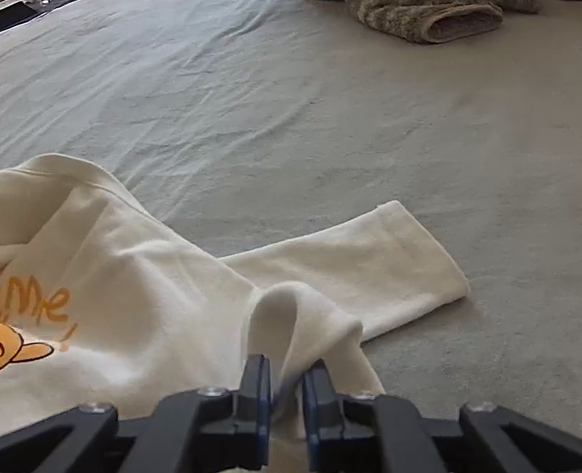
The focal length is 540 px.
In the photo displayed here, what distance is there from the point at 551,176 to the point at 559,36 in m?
0.326

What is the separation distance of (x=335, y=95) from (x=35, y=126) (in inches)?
13.63

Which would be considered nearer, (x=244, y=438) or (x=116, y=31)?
(x=244, y=438)

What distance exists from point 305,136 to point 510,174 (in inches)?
6.62

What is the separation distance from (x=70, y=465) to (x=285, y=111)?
0.436m

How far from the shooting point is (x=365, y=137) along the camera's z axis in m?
0.420

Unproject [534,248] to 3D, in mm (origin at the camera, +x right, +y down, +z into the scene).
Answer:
(141, 7, 289)

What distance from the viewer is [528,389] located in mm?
218

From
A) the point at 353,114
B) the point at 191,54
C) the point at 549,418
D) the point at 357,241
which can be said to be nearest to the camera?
the point at 549,418

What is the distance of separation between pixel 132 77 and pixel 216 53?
0.110 meters

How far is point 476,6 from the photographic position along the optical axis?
1.841 ft

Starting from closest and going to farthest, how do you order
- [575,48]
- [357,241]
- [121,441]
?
[121,441] < [357,241] < [575,48]

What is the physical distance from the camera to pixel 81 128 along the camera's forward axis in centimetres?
52.8

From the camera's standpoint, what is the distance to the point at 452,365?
0.237 metres

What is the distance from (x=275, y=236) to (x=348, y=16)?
0.488 metres

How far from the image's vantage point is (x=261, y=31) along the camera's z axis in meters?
0.703

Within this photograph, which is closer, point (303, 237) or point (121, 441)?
point (121, 441)

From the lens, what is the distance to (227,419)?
0.324 ft

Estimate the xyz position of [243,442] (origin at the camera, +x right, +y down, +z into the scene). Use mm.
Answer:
(-9, 37, 93)

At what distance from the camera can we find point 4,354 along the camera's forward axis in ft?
0.578

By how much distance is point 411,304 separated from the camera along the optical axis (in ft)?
0.875

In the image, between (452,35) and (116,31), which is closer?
(452,35)

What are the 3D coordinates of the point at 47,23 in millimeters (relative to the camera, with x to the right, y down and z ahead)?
(-572, -503, 1106)
